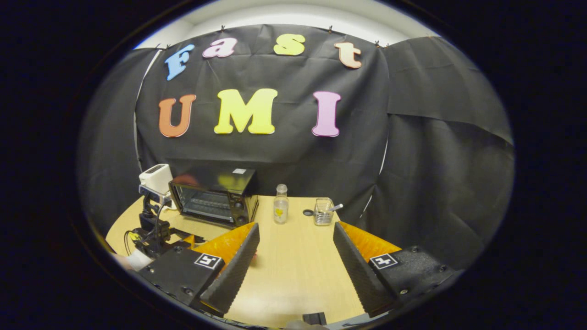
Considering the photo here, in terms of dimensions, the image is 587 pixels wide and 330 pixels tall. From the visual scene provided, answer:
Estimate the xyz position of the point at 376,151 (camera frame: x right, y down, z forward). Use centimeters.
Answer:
(52.1, -12.9, 81.8)

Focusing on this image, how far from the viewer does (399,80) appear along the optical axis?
57.2cm

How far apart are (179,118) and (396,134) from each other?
1.31 metres

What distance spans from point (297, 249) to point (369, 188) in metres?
0.71

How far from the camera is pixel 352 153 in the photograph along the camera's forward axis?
0.83 meters

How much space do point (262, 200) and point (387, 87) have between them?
3.692 feet

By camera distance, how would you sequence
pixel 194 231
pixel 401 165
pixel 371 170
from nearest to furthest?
pixel 194 231 → pixel 401 165 → pixel 371 170

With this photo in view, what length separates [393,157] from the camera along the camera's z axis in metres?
0.74

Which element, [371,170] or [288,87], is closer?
[288,87]

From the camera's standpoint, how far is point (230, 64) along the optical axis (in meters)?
0.61

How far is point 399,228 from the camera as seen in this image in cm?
60.7

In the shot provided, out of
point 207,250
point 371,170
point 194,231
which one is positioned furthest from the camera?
point 371,170

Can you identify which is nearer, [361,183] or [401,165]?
[401,165]

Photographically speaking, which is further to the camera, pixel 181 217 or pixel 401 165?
pixel 401 165

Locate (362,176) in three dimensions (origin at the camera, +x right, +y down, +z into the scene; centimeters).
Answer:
(44.2, 5.7, 87.2)

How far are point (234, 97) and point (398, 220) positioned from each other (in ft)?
4.02

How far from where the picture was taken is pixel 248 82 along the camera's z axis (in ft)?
2.21

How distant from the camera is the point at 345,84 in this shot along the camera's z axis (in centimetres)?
69.2

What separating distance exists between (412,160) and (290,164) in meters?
0.69

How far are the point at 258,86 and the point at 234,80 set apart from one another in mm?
163

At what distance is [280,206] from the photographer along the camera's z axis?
541 millimetres

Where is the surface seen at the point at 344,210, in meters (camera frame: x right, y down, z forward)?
(0.355, 0.330, 0.946)

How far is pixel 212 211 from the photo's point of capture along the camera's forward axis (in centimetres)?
53.1
